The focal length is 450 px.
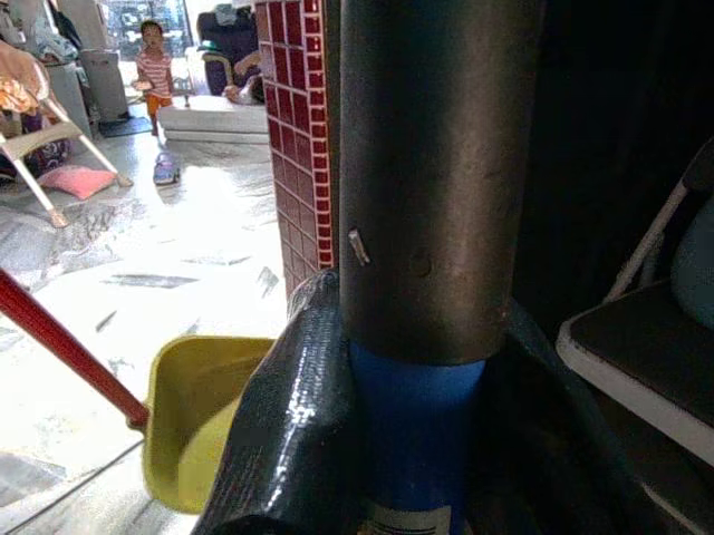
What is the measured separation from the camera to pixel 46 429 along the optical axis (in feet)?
3.509

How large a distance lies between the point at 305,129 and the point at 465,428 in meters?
0.511

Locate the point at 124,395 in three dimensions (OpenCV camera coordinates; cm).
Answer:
(-26.3, 15.2, 51.6)

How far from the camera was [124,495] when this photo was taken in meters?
0.924

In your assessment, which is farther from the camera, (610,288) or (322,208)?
(610,288)

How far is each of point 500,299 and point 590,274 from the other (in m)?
0.874

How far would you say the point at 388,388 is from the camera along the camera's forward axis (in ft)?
0.198

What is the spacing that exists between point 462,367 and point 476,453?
17 mm

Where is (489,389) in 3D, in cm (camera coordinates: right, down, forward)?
(1.9, 1.8, 6.5)

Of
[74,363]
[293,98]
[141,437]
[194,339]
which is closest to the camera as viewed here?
[74,363]

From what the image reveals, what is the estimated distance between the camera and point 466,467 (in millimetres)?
68

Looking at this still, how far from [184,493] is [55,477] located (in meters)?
0.571

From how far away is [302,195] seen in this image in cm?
61.7

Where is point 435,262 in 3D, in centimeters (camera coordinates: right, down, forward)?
(1.0, 0.0, 5.5)

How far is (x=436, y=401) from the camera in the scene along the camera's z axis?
6.1 cm

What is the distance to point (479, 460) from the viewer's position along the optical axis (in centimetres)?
6.8

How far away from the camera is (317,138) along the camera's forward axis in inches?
20.62

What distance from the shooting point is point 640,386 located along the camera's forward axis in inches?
23.60

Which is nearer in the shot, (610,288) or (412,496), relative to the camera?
(412,496)

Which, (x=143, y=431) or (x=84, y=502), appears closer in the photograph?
(x=143, y=431)

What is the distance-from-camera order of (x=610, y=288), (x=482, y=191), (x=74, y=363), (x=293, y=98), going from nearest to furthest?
(x=482, y=191) < (x=74, y=363) < (x=293, y=98) < (x=610, y=288)

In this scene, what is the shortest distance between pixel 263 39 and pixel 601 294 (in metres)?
0.733
